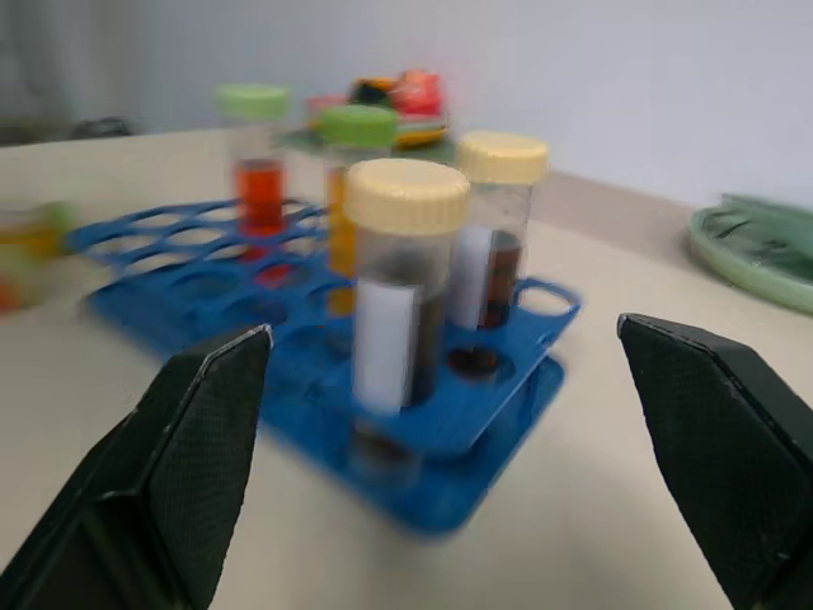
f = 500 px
Wider than 0.08 m? I mean the pale-yellow cap at 396,196.

no

Which of these two is further from the camera: the pale green screw cap at 252,102, the pale-yellow cap at 396,196?

the pale green screw cap

